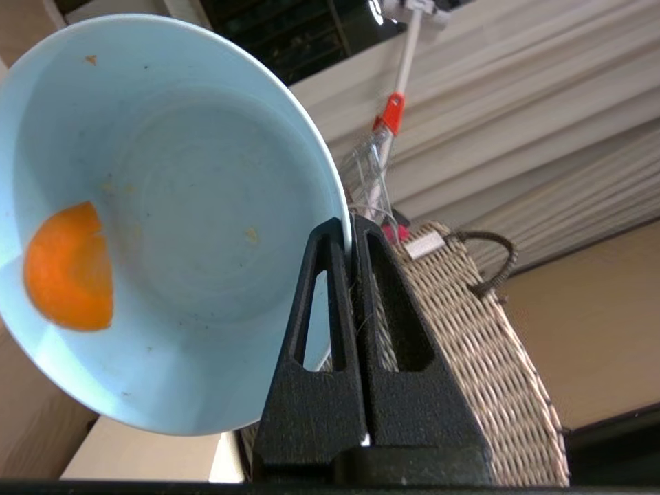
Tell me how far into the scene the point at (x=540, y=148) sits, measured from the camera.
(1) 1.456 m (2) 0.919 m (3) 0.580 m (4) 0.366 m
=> (1)
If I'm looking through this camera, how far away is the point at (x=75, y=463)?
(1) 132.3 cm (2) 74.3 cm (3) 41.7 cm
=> (2)
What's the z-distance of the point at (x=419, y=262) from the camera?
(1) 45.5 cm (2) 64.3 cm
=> (2)
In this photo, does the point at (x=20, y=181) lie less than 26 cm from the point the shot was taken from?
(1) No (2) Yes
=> (2)
